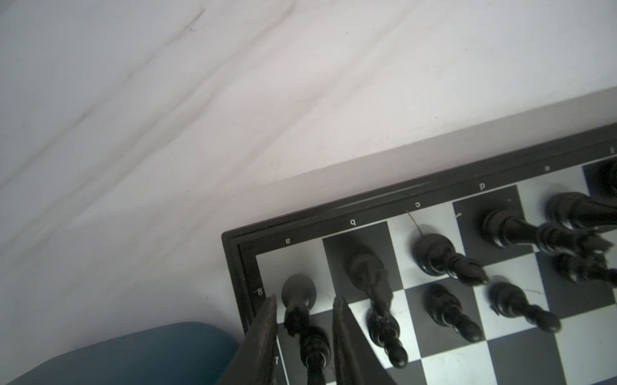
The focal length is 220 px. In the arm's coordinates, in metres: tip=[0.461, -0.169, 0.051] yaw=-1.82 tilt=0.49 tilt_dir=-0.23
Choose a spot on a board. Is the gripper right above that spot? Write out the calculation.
Board: at (300, 242)
Where the gripper would land: (303, 305)
Gap right in the image: about -0.001 m
Gap up in the image: about 0.024 m
Image right, in the arm's axes = (cos(yaw), sin(yaw)) = (cos(-1.82), sin(-1.82)) = (-0.247, -0.969)
Image up, in the arm's axes = (-sin(yaw), cos(yaw)) = (0.969, -0.247)
Move = gap right * image right + gap up * image up = -0.001 * (-0.247, -0.969) + 0.024 * (0.969, -0.247) = (0.024, -0.005) m
New position = tip + move = (0.461, -0.169) + (0.024, -0.005) = (0.485, -0.174) m
Length of the move = sqrt(0.024^2 + (-0.005)^2) = 0.025 m
Lined up (within 0.02 m)? 0.025 >= 0.02, so no
